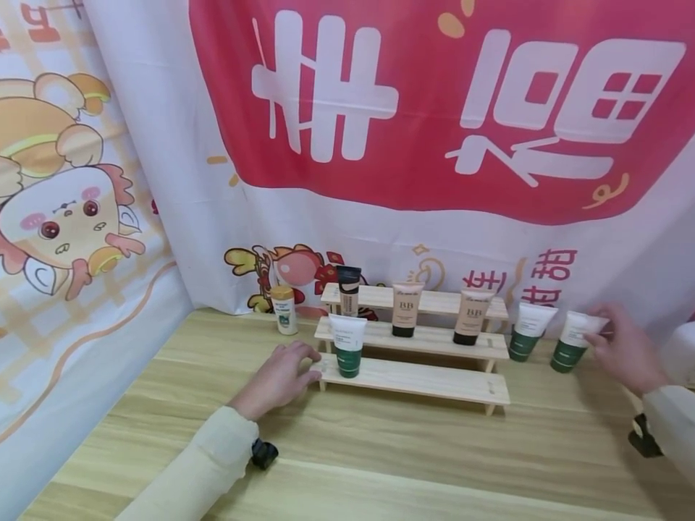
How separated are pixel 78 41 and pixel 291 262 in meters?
0.450

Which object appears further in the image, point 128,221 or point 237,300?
point 237,300

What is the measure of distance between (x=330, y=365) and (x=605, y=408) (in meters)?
0.423

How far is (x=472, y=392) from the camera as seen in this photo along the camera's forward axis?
1.692 feet

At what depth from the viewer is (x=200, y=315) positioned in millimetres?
725

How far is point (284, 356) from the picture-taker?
0.500 m

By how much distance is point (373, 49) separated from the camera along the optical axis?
1.390 ft

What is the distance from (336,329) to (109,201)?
1.333 ft

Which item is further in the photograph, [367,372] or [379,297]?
[379,297]

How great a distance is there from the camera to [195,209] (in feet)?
2.029

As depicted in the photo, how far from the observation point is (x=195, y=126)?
0.536 m

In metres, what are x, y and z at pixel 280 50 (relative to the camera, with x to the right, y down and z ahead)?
(-0.084, -0.294, 0.435)

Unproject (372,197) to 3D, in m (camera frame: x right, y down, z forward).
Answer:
(0.039, -0.107, 0.536)

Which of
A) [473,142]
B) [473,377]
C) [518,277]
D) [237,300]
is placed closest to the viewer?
[473,142]

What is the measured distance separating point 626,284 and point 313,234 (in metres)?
0.522

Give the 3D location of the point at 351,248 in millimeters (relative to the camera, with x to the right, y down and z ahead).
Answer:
(7, -23, 615)

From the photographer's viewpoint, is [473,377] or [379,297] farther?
[379,297]

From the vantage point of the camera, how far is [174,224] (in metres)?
0.627

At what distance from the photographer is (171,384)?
1.909 ft

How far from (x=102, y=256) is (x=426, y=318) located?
1.813 feet

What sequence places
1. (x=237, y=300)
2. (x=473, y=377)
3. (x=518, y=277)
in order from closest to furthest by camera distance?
(x=473, y=377), (x=518, y=277), (x=237, y=300)

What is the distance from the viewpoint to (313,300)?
693 millimetres

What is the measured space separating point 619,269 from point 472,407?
336 millimetres
